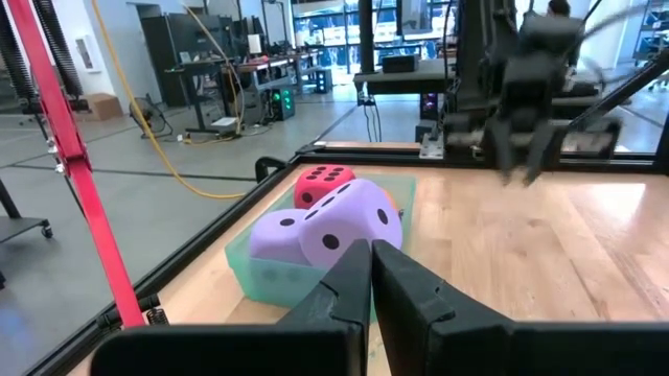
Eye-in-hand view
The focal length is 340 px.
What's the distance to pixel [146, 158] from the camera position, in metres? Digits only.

3.68

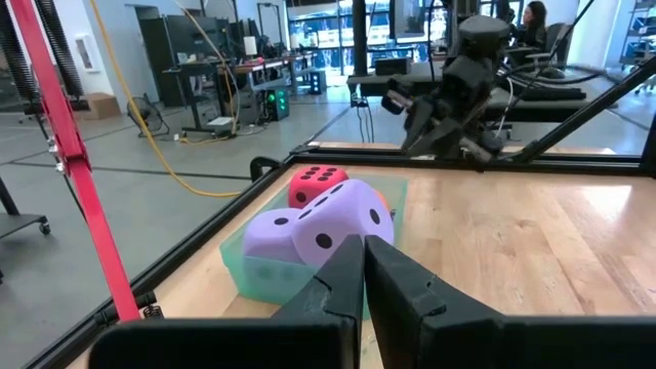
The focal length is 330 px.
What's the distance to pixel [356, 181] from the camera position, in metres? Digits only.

0.36

